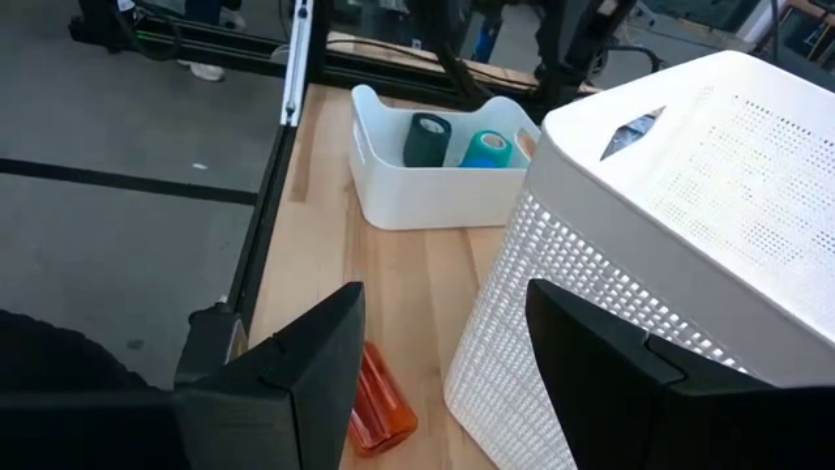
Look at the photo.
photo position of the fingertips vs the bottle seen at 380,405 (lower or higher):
higher
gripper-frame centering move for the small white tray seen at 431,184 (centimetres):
right: 0.4, then down: 3.4
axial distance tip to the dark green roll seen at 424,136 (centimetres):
35.7
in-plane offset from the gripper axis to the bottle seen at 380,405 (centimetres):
left: 3.2, then down: 13.6
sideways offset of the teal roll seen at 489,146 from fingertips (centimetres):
right: 6.7
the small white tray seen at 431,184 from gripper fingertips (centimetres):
26.9
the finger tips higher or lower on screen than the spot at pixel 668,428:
higher
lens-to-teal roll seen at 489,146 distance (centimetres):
44.2
